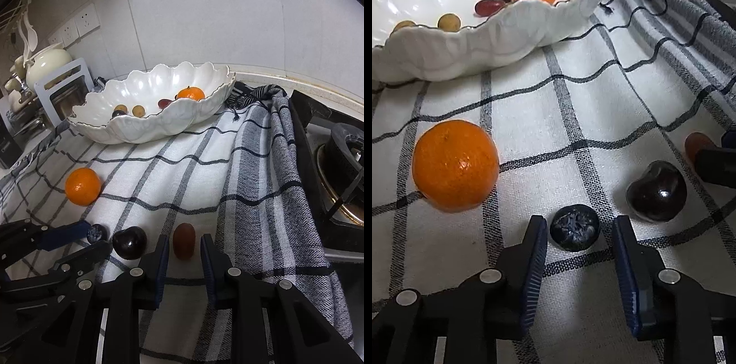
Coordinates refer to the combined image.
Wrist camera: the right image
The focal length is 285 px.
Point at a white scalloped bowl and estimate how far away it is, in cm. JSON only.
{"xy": [435, 59], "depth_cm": 14.7}
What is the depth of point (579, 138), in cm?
16.3
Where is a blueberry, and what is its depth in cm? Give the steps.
Position in the image: (574, 233)
Edge pixels: (575, 204), (575, 251)
Span in the image = 251 - 204 = 47 px
Actual span ≈ 2.1 cm
Depth = focal length · actual span / span in the image = 285 · 2.1 / 47 = 12.7 cm
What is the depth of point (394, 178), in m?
0.144
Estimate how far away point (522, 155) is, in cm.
15.7
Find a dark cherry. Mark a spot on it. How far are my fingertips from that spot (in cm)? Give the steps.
Where the fingertips would meet: pixel (578, 224), depth ≈ 13.1 cm
Dark cherry: pixel (656, 192), depth ≈ 12.1 cm
Forward = object depth - fingertip depth = 12.1 - 13.1 = -1.0 cm
Right of the fingertips ≈ 3.5 cm
Down from the fingertips ≈ -1.7 cm
Straight-line distance = √(forward² + right² + down²) = √((-1.0)² + 3.5² + (-1.7)²) = 4.0 cm
